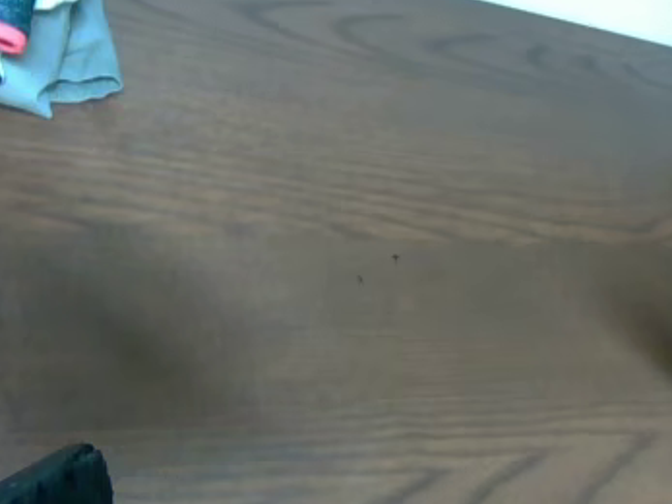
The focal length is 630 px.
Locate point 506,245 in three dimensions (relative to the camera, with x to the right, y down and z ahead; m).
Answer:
(0.148, -0.006, 0.531)

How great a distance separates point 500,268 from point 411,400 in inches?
6.03

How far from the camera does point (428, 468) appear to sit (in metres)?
0.401

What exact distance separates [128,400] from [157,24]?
0.320m

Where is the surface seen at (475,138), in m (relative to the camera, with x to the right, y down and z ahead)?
(0.135, -0.109, 0.594)

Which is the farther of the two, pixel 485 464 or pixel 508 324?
pixel 508 324

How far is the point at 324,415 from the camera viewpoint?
399mm

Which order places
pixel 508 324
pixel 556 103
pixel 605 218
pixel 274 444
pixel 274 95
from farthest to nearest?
pixel 556 103
pixel 605 218
pixel 274 95
pixel 508 324
pixel 274 444

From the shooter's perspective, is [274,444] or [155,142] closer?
[274,444]

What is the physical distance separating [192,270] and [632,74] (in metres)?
0.633

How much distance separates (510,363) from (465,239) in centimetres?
11.1

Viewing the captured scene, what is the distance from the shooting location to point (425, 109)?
59.2 centimetres

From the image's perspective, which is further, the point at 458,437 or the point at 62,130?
the point at 62,130

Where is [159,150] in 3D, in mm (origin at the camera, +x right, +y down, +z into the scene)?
(-125, -73, 468)

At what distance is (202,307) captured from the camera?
0.413 metres

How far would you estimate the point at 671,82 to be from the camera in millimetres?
797

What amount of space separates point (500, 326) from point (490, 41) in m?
0.369

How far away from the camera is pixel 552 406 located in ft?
1.498

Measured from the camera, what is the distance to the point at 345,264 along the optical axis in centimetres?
46.6

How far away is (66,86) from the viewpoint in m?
0.461

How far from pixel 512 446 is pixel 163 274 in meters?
0.262

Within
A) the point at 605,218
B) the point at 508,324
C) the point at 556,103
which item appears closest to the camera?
the point at 508,324

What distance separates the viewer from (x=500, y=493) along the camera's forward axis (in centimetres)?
40.6
